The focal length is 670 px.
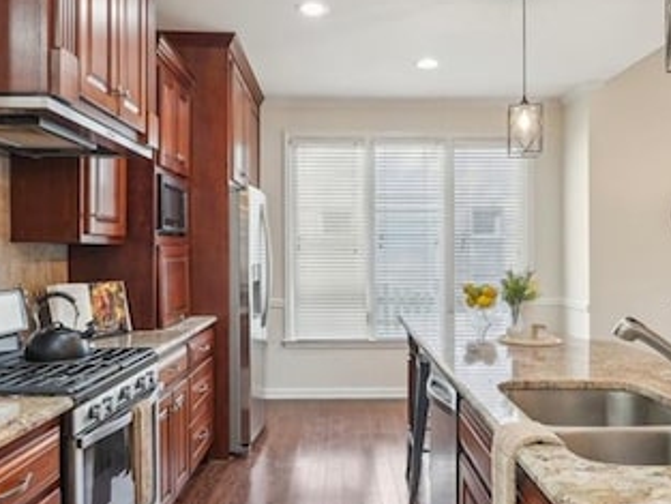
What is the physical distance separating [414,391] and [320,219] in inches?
108

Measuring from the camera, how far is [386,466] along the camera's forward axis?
413 centimetres

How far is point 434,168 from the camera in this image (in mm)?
6068

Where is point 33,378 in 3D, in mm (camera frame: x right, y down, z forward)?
(-952, 401, 2140)

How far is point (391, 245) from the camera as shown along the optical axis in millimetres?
6072

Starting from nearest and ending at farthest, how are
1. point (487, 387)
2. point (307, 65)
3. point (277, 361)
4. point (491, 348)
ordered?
point (487, 387) < point (491, 348) < point (307, 65) < point (277, 361)

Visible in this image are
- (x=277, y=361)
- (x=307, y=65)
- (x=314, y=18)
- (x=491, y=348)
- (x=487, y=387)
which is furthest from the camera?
(x=277, y=361)

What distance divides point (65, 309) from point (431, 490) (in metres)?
1.82

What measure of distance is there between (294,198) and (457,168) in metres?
1.49

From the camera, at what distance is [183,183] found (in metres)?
4.17

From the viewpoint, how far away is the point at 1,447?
5.20ft

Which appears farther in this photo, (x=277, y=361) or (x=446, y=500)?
(x=277, y=361)

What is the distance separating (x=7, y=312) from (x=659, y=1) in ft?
11.5

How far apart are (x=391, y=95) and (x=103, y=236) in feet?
11.0

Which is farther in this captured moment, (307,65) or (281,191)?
(281,191)

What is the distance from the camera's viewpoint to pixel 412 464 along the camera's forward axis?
11.5ft

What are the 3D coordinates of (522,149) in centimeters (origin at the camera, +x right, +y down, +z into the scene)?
(103, -56, 372)

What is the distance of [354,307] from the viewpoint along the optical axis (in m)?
6.07

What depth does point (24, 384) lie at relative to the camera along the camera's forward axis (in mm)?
2028

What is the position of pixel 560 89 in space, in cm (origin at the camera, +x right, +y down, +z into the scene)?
(189, -136, 566)

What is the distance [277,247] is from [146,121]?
3.26 metres

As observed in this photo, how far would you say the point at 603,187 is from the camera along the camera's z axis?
5.57 meters

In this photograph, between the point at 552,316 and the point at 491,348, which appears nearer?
the point at 491,348
